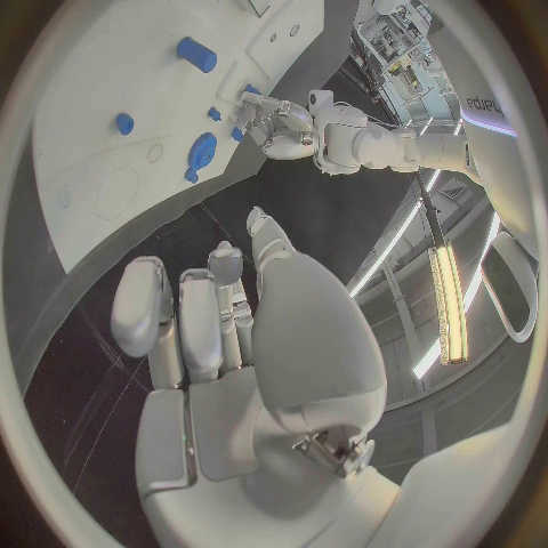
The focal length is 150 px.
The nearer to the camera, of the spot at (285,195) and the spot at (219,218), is the spot at (219,218).
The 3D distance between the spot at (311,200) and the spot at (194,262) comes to 0.91 meters.
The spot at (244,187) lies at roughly 1.03 meters from the camera.
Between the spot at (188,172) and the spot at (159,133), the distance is 0.11 meters.
